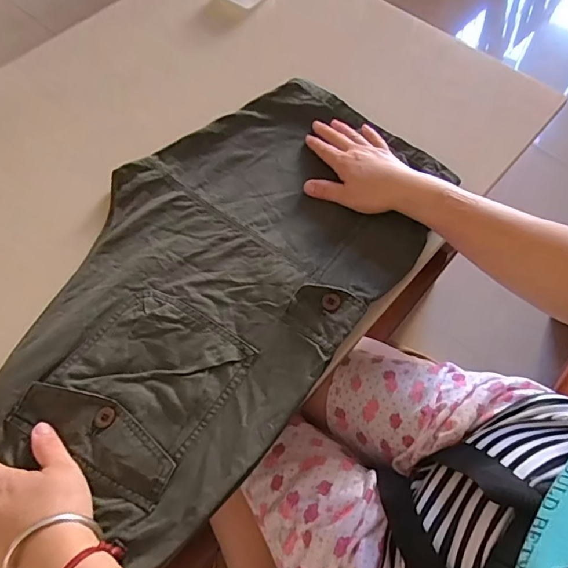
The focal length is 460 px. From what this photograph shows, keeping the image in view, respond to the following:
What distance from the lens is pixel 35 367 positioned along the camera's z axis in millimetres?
424

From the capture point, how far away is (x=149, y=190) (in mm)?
523

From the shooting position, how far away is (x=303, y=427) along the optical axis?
1.736 ft

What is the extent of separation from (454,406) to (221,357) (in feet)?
0.783

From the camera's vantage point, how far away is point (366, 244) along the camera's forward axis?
474 mm

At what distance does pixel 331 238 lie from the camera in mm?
484

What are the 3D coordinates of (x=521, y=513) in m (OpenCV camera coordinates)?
(0.151, 0.146, 0.284)

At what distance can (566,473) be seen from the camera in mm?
276

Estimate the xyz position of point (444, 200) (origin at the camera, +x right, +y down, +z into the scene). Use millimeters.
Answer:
(155, -81, 438)

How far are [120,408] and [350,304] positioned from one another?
0.735 feet

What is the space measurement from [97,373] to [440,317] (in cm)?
75.7

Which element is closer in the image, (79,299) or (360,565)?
(360,565)

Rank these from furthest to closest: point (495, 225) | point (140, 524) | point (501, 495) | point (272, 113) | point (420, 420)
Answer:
point (272, 113) → point (420, 420) → point (495, 225) → point (140, 524) → point (501, 495)

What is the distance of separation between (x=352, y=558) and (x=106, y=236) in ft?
1.295

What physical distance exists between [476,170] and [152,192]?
81.8 cm

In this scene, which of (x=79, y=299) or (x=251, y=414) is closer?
(x=251, y=414)

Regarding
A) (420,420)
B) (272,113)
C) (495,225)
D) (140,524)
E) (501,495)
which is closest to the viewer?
(501,495)

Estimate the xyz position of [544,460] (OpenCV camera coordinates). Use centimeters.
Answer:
(18.5, 12.5, 31.7)

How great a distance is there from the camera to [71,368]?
0.430 metres

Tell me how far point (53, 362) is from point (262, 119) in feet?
1.163

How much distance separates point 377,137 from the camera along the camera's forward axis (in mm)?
543

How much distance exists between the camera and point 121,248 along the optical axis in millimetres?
491
